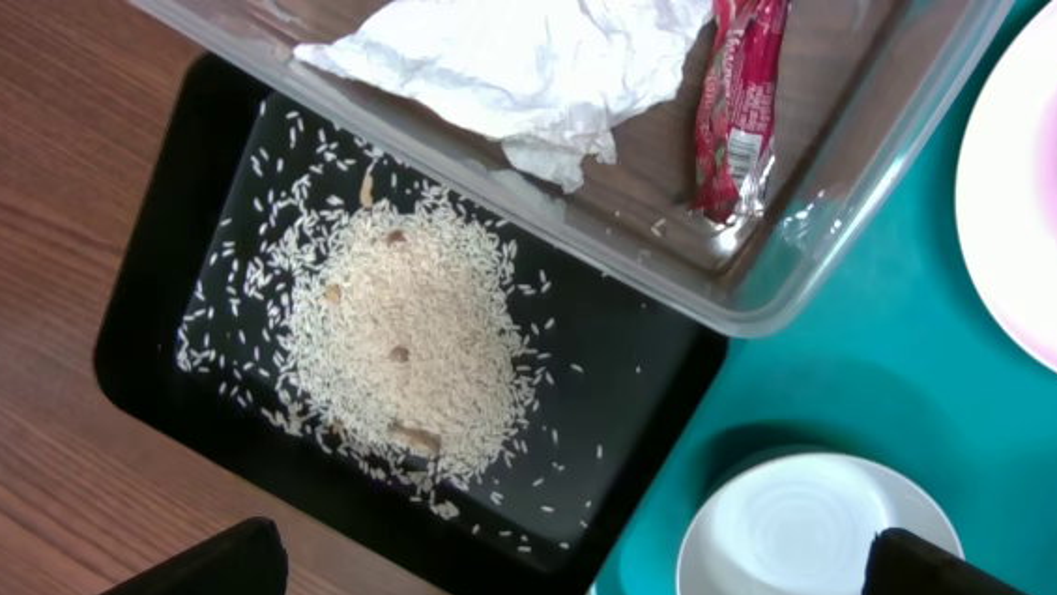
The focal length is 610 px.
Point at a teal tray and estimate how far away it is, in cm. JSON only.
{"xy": [895, 380], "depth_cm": 29.1}
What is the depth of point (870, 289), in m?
0.285
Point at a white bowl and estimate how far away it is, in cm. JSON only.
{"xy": [786, 526], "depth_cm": 30.4}
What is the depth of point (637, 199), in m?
0.291
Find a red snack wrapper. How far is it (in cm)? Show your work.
Pixel: (736, 111)
Endpoints: (698, 105), (774, 113)
Size in the image = √((774 − 698)² + (113 − 105)²) = 76 px
Physical size ≈ 3.1 cm
Distance from the camera = focal length × physical size / size in the image = 610 × 3.1 / 76 = 24.9 cm
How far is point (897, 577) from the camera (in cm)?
8.7
